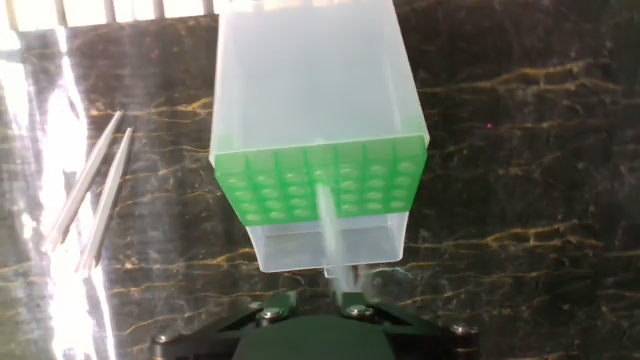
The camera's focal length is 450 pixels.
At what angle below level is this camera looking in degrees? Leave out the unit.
72
